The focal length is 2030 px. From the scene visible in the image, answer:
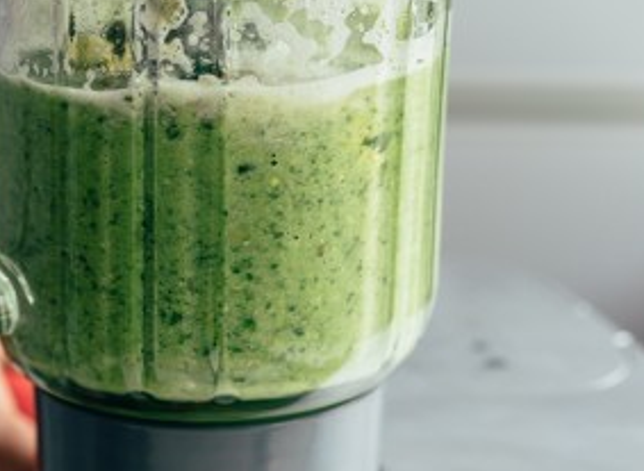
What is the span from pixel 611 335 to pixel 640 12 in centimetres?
111

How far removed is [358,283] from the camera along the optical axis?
1.93 feet

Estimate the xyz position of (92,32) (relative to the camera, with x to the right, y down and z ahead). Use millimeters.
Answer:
(-64, -56, 561)

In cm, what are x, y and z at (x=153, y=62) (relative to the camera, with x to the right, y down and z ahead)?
(-5, -5, 55)

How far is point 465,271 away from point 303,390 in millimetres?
291

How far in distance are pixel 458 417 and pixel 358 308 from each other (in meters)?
0.15

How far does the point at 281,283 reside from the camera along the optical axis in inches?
22.5

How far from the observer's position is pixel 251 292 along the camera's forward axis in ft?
1.87

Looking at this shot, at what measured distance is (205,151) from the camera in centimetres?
55

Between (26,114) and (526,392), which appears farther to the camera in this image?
(526,392)

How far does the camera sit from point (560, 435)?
720 millimetres

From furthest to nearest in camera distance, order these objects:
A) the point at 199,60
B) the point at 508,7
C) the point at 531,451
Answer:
the point at 508,7 > the point at 531,451 > the point at 199,60

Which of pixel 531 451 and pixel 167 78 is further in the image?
pixel 531 451

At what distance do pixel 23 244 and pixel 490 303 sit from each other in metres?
0.30

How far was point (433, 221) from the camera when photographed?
630mm

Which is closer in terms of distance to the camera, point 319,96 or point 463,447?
point 319,96

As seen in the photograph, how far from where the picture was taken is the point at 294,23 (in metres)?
0.55

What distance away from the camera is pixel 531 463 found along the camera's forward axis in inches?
27.5

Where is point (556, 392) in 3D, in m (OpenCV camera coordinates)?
(0.09, 0.06, 0.76)

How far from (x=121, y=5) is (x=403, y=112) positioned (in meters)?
0.09

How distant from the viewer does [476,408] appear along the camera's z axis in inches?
29.3

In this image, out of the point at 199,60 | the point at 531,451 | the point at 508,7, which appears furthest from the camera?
the point at 508,7

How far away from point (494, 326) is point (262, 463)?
0.72 feet
